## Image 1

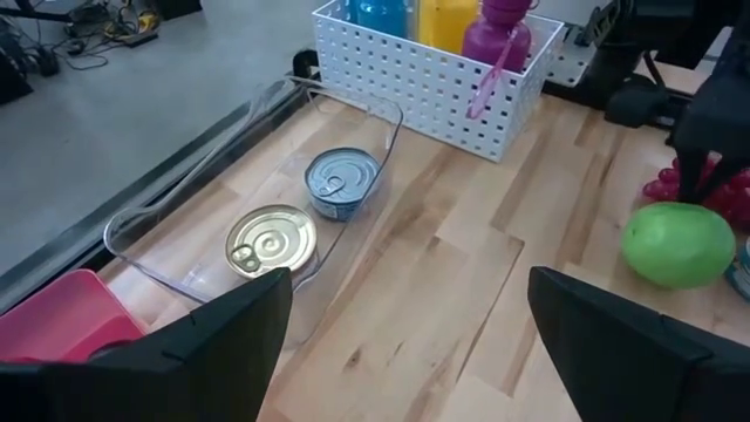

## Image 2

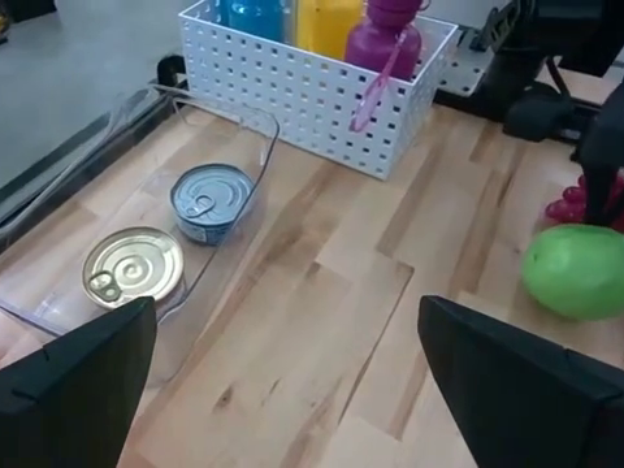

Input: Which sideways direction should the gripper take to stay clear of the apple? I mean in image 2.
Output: Left.
